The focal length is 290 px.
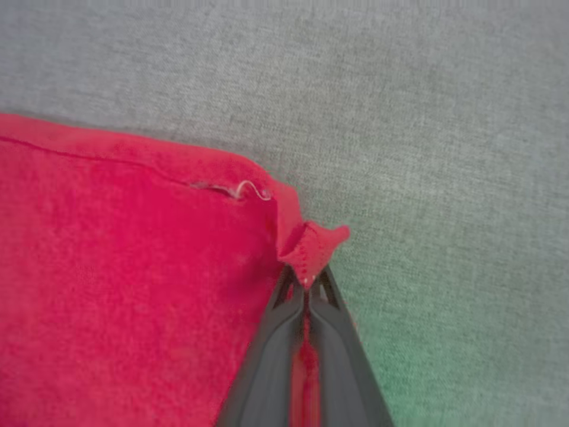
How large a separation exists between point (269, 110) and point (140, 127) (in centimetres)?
5.7

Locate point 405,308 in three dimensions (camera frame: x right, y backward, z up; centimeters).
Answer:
(5.1, -12.0, -4.0)

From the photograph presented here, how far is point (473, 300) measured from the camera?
0.400ft

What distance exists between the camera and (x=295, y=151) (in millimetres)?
130

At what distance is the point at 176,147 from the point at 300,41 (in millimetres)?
80

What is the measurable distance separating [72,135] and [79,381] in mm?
97

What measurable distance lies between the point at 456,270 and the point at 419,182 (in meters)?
0.042

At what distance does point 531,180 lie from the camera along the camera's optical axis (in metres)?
0.132

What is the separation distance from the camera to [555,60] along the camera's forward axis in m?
0.147

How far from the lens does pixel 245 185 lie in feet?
0.387

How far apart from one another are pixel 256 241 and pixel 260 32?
0.103 m

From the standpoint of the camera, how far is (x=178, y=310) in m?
0.113

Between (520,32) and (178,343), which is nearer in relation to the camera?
(178,343)

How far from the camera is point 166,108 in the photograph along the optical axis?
0.133 meters

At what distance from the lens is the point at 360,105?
13.6 cm

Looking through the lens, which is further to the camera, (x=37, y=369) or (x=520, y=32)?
(x=520, y=32)

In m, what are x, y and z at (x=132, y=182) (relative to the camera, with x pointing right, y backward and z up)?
(-0.061, -0.121, 0.013)

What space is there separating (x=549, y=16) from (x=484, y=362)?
0.643ft

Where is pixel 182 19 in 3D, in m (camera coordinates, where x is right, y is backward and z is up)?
(-0.050, -0.142, 0.094)

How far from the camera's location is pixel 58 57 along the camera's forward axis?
137mm
